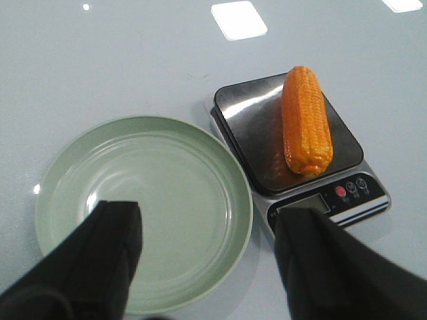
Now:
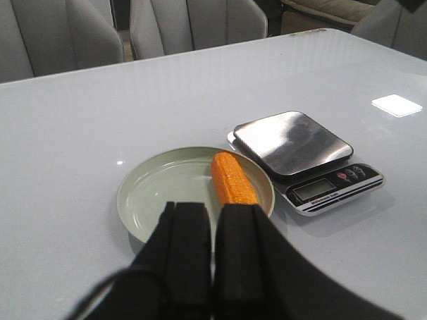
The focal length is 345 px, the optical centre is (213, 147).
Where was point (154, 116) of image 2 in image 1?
[110, 36]
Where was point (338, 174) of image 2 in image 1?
[336, 188]
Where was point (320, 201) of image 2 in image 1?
hidden
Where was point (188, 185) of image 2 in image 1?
[142, 174]
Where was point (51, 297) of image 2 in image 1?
out of view
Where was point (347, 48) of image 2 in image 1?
out of view
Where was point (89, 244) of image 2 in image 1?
out of view
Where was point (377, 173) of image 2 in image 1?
[383, 192]
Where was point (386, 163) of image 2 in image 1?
[394, 164]
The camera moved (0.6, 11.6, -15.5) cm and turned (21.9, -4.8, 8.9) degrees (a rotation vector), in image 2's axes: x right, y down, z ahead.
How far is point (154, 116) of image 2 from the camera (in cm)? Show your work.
Match in image 1: (110, 36)
Lens distortion: small
With the camera's turn undone = (110, 36) rotated by (-21.9, 4.8, -8.9) degrees = (139, 186)
Parallax in y = 186 - 116 = 70 px
Pixels from centre = 186 - 147 = 39 px
Depth = (focal length * move down - pixels from centre * move ahead) / parallax = (345 * 11.6 - 39 * (-15.5)) / 70 = (4002 - (-604.5)) / 70 = 4606.5 / 70 = 65.8 cm
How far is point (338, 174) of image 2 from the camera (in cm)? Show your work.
Match in image 1: (336, 188)
Lens distortion: small
With the camera's turn undone = (336, 188) rotated by (-21.9, 4.8, -8.9) degrees = (404, 313)
Parallax in y = 313 - 174 = 139 px
Pixels from centre = 313 - 147 = 166 px
Depth = (focal length * move down - pixels from centre * move ahead) / parallax = (345 * 11.6 - 166 * (-15.5)) / 139 = (4002 - (-2573)) / 139 = 6575 / 139 = 47.3 cm
